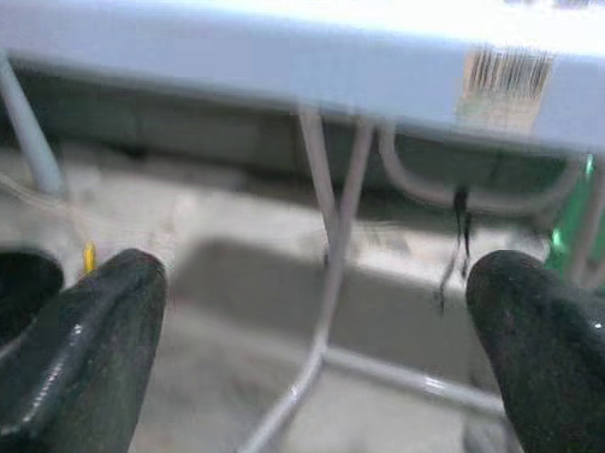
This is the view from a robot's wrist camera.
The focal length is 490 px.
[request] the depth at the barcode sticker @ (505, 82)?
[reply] From the viewpoint of this photo, the barcode sticker @ (505, 82) is 200 mm away.
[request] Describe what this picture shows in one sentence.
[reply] A blurry view past two dark gripper fingers shows grey tubes or cables hanging below a pale horizontal surface, with a dusty grey area behind them.
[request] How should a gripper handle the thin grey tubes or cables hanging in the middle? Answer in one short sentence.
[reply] Grip them gently and avoid pulling or kinking them.
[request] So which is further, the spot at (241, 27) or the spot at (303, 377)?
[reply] Between the spot at (241, 27) and the spot at (303, 377), the more distant from the lens is the spot at (303, 377).
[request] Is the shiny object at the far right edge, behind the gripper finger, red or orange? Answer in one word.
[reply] Green
